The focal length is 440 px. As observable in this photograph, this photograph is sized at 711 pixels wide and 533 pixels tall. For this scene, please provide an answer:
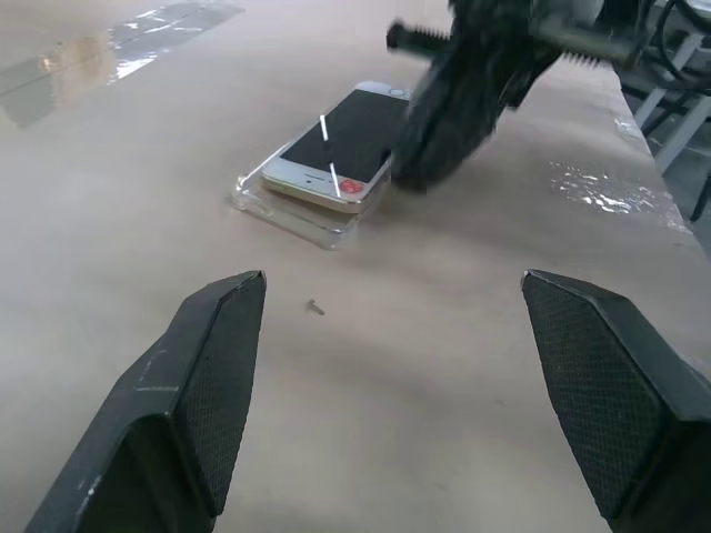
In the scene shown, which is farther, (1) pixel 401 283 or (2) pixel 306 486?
(1) pixel 401 283

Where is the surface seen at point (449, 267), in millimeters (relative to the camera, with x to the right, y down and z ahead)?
(39, 0, 184)

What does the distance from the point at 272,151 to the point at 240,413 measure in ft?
0.554

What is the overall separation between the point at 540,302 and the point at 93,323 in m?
0.128

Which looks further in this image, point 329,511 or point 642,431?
point 329,511

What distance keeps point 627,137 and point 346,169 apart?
0.240 metres

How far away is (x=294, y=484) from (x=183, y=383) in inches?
2.51

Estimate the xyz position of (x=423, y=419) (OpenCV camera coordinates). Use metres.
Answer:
(0.020, 0.045, 0.130)

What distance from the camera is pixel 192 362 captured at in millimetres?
64

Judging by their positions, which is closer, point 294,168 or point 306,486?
point 306,486

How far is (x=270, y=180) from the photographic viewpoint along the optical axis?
0.200 meters

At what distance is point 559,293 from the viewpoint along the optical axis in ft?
0.285

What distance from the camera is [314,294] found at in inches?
6.34

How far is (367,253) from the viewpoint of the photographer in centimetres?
18.2

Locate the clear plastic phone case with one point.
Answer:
(290, 207)

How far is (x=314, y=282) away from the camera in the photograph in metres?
0.165

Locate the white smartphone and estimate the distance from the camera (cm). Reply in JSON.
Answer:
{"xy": [339, 144], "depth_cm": 22.7}

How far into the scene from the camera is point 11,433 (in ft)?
0.355

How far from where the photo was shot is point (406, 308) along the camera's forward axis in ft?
0.537
